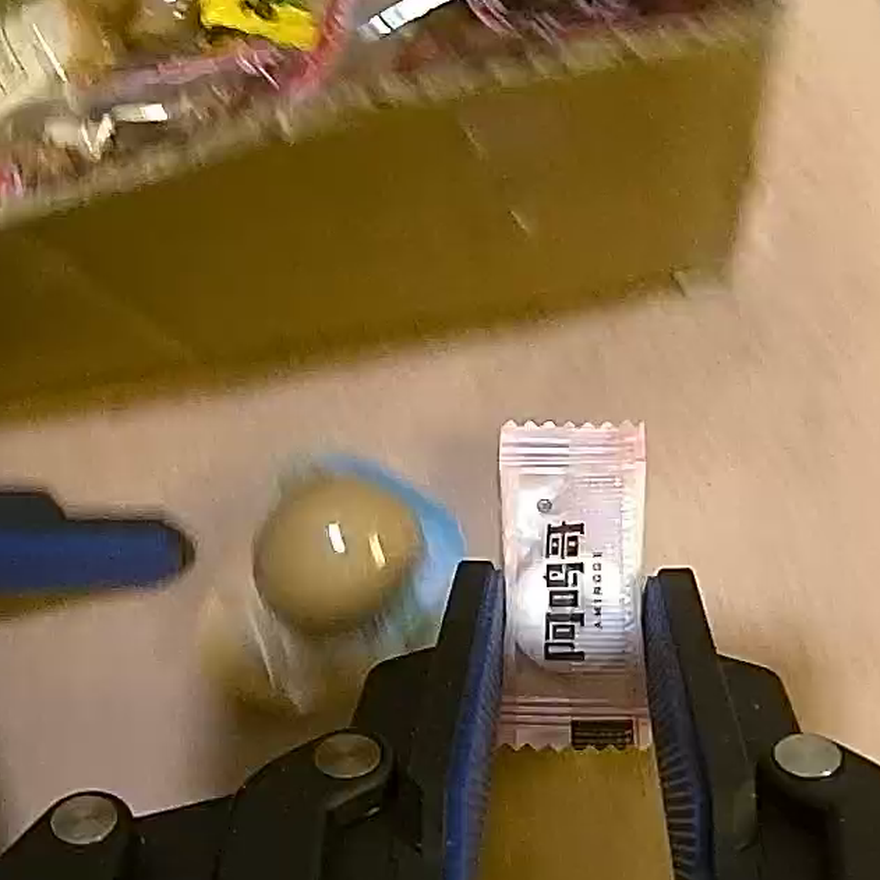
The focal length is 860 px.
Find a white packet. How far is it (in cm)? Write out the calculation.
Pixel: (569, 484)
Edge pixels: (573, 426), (573, 746)
Size in the image = 746 − 426 = 320 px
True size ≈ 4.8 cm
Depth = focal length × true size / size in the image = 860 × 4.8 / 320 = 12.9 cm
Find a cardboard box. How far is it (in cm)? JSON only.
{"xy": [585, 170], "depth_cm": 11.0}
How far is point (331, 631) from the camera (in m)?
0.12
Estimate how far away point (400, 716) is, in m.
0.09
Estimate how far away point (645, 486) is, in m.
0.12
